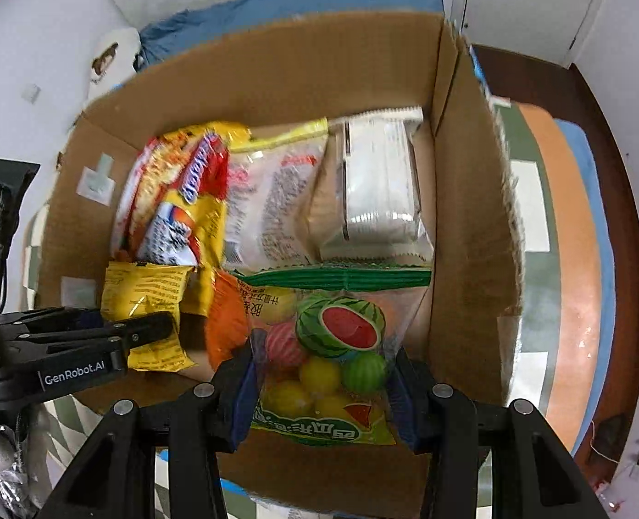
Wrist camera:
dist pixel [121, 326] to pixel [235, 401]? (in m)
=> approximately 0.106 meters
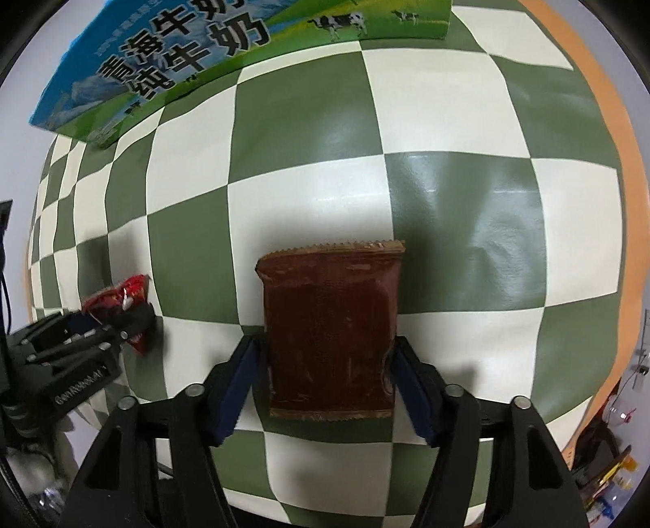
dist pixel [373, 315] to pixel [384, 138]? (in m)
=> approximately 0.081 meters
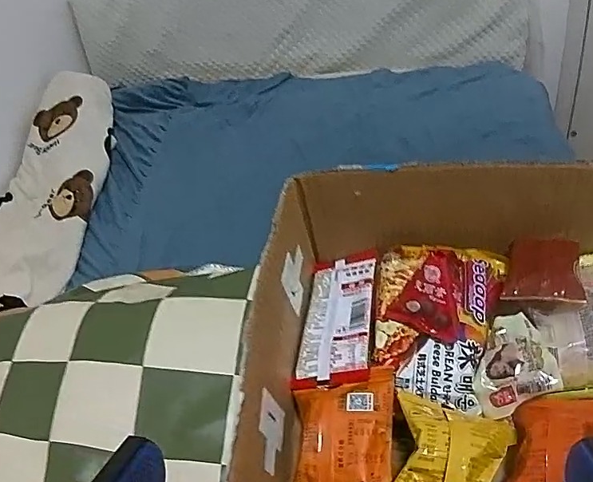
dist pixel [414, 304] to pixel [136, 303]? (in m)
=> approximately 0.252 meters
